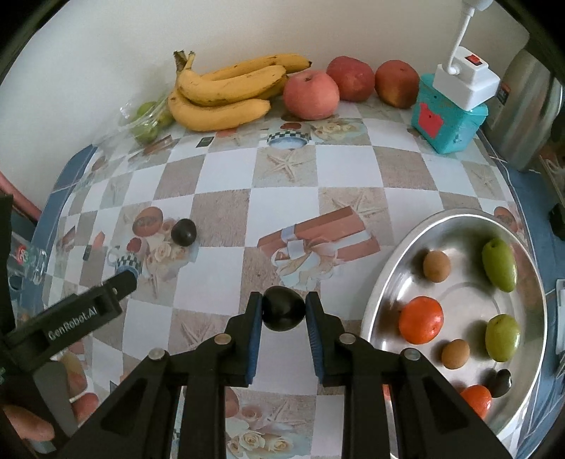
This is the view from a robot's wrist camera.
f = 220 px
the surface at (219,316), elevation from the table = 0.0cm
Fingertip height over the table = 4.1cm
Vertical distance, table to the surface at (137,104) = 3.6cm
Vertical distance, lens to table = 17.3cm
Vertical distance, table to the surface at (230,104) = 3.1cm
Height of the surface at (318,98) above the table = 3.8cm
